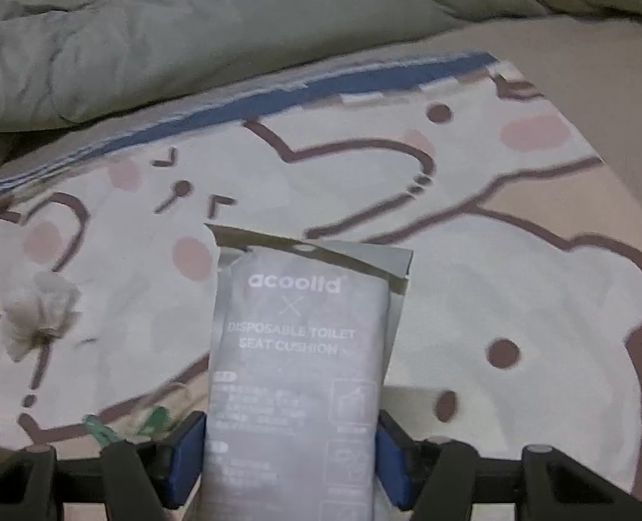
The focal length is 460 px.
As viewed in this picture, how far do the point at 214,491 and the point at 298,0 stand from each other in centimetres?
59.4

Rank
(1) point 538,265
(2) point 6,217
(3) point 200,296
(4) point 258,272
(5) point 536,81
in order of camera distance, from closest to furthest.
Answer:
(4) point 258,272, (1) point 538,265, (3) point 200,296, (2) point 6,217, (5) point 536,81

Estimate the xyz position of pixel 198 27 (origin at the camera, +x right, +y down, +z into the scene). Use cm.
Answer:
(-15.5, -31.3, 54.3)

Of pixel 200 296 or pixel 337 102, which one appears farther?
pixel 337 102

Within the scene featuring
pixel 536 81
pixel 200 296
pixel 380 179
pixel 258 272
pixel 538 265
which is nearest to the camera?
pixel 258 272

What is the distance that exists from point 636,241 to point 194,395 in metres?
0.324

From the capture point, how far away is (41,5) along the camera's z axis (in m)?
0.566

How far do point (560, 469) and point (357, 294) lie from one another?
0.084 metres

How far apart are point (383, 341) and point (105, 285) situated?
285 millimetres

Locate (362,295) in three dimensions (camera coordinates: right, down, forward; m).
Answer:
(0.013, 0.011, 0.144)

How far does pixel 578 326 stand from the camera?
0.255 meters

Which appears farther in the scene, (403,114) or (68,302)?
(403,114)

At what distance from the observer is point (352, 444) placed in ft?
0.403

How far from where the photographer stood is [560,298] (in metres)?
0.270

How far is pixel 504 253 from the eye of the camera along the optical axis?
305mm

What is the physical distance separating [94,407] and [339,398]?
22.4 centimetres

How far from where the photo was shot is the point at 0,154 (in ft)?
1.955

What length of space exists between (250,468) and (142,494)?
0.056m

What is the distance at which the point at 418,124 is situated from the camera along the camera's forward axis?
16.51 inches

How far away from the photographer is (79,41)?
0.545 metres

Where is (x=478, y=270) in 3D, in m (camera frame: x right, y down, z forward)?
(0.106, 0.005, 0.299)

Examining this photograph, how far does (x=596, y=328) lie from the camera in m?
0.250

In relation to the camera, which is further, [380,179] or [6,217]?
[6,217]
